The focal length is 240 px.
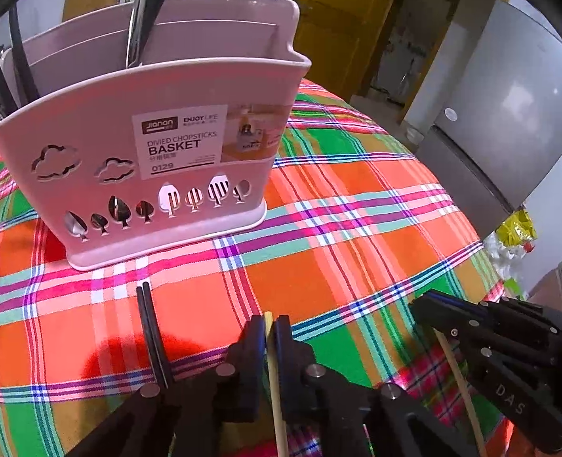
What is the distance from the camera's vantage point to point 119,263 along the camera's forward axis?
0.414 ft

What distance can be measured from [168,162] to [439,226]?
0.24m

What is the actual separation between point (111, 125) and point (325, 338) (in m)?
0.15

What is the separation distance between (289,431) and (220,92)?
15.7 centimetres

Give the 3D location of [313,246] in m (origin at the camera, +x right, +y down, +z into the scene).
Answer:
(0.022, 0.012, 0.163)

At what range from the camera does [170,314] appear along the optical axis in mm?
115

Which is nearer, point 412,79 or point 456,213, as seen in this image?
point 456,213

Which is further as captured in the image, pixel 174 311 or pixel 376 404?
pixel 174 311

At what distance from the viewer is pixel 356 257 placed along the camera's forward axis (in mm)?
165

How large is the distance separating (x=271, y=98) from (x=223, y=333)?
0.381ft

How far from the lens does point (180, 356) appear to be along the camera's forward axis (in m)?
0.10

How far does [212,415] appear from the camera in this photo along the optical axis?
5.1cm

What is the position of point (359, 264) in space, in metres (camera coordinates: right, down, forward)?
(0.055, 0.024, 0.162)

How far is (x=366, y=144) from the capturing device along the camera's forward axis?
0.866ft

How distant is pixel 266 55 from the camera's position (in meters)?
0.11

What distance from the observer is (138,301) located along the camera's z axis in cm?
11.4

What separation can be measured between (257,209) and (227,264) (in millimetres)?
44

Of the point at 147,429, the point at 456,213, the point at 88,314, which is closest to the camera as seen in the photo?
the point at 147,429

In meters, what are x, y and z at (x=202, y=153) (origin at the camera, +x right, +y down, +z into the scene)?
(-0.036, -0.036, 0.106)

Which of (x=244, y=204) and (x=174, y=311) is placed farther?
(x=244, y=204)

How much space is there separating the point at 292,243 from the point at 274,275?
0.03m

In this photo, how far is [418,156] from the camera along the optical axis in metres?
0.94

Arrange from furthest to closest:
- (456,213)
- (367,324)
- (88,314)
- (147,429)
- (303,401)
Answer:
1. (456,213)
2. (367,324)
3. (88,314)
4. (303,401)
5. (147,429)
